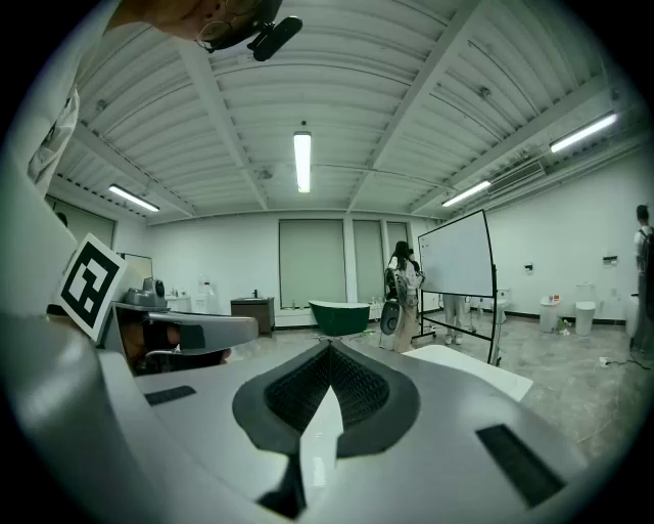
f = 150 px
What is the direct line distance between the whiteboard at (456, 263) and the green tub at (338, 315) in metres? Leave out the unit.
2.59

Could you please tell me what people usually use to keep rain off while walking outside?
An umbrella

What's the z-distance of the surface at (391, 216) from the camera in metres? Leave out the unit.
4.75

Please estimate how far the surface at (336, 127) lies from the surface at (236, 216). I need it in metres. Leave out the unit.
3.71

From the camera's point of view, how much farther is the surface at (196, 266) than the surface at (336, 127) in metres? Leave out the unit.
1.86

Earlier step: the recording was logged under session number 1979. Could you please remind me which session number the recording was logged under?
The recording was logged under session number 1979.

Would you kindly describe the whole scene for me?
This is a wide fisheye view of a large, pale room with a ribbed white ceiling and a shiny grey floor. A green bathtub, a whiteboard on a stand and several toilets can be seen, along with a few people. A grey gripper fills the foreground, and a black-and-white square marker is on the left.

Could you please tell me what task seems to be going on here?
Unclear; the gripper appears empty

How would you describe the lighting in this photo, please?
The room is evenly lit by bright tube lights on the ceiling, with a slightly greenish tint.

